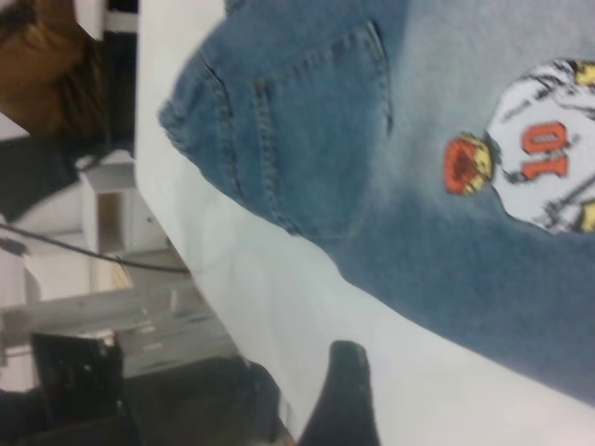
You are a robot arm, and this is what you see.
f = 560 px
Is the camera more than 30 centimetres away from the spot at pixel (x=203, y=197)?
yes

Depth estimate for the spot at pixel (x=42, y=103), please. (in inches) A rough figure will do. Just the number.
72

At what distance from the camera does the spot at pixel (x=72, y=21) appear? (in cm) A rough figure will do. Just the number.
168

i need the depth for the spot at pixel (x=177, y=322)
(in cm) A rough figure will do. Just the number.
142

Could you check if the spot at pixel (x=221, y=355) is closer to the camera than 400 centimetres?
yes

